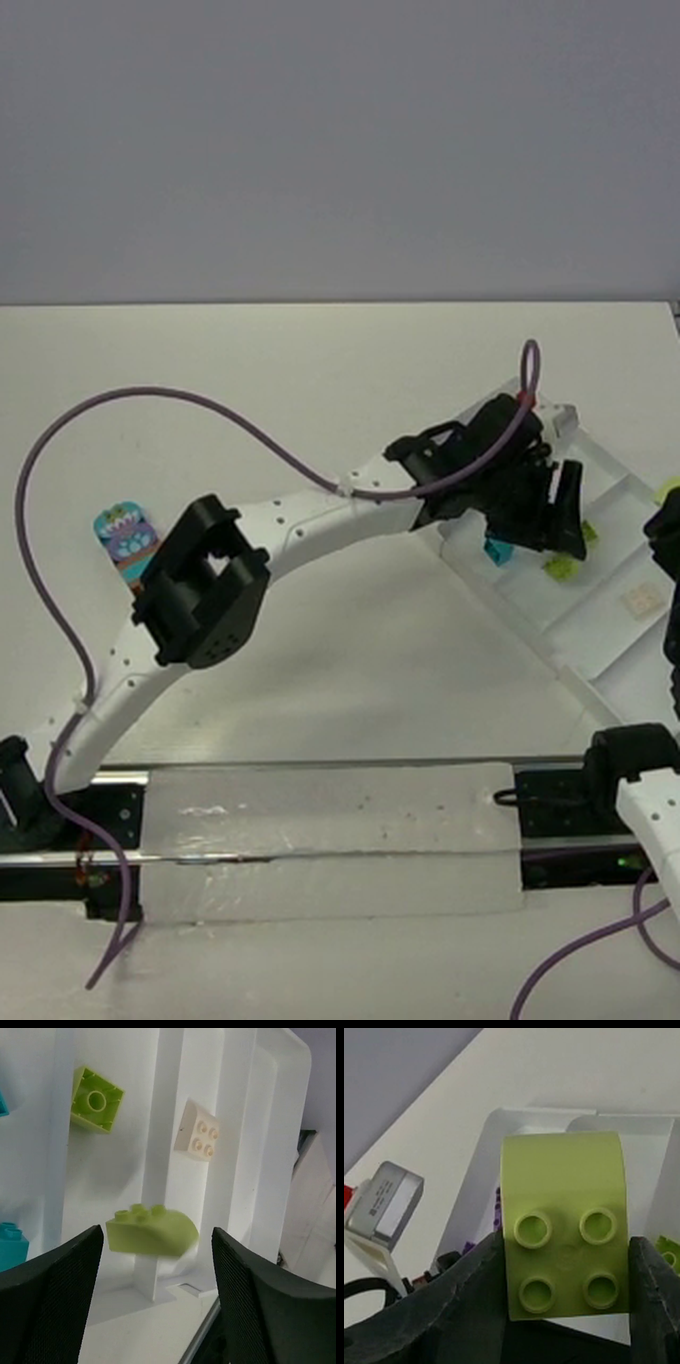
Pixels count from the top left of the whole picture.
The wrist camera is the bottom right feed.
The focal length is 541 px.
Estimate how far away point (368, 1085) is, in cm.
66.7
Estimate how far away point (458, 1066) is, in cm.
67.4
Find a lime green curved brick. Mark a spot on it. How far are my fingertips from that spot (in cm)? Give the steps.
Where the fingertips would meet: at (568, 1250), depth ≈ 14.9 cm
Lime green curved brick: at (564, 1206), depth ≈ 13.2 cm
Ahead = object depth - fingertip depth = 13.2 - 14.9 = -1.7 cm
Right of the fingertips ≈ -0.1 cm
Down from the fingertips ≈ -1.3 cm
Total distance = sqrt(ahead^2 + right^2 + down^2) = sqrt((-1.7)^2 + (-0.1)^2 + (-1.3)^2) = 2.1 cm
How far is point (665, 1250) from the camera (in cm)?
40.3
